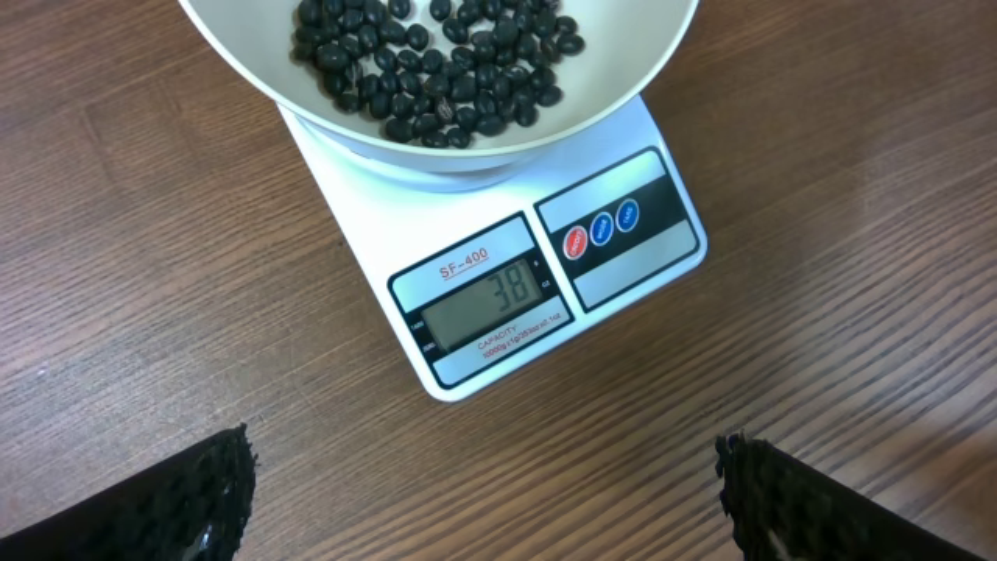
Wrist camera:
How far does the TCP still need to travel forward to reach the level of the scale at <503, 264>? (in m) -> Approx. 0.13 metres.
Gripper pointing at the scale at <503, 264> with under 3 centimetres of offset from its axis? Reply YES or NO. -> YES
